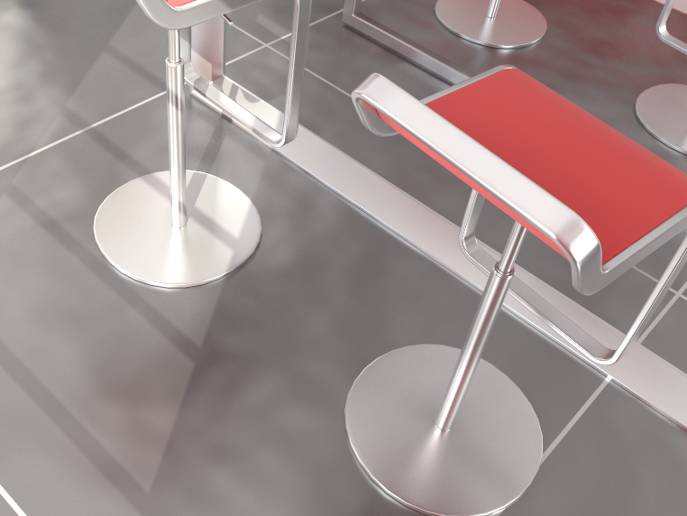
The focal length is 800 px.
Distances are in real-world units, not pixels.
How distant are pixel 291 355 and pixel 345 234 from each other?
1.40 feet

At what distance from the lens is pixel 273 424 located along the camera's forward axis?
166 centimetres

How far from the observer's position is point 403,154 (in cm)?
235

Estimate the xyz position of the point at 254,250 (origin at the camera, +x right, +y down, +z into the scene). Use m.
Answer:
(-0.22, -0.02, 1.99)

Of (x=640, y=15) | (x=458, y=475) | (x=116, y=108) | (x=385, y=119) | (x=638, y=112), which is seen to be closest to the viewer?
(x=385, y=119)

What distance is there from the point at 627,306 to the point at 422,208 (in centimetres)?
57

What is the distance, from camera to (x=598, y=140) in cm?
122

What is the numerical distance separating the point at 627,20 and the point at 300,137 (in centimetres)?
158

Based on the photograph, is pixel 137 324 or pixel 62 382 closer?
pixel 62 382

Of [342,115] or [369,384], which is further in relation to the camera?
[342,115]

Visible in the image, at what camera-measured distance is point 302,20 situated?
160cm

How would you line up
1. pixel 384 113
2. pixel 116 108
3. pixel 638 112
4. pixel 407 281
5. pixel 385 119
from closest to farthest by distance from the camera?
pixel 384 113, pixel 385 119, pixel 407 281, pixel 116 108, pixel 638 112

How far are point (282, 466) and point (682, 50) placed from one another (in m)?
1.72

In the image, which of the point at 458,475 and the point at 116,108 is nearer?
the point at 458,475

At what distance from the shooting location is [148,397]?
5.46 ft

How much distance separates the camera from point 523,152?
1176 millimetres

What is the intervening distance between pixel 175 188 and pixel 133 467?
2.23 ft

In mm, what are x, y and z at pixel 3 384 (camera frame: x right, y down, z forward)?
(-707, 263, 1640)

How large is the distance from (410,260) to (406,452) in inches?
22.2

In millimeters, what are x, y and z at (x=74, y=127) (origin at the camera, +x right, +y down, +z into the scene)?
(-767, -372, 2248)

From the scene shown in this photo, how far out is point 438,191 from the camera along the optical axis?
225 cm

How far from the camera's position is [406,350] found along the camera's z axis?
71.9 inches

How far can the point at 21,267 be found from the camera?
1866 mm
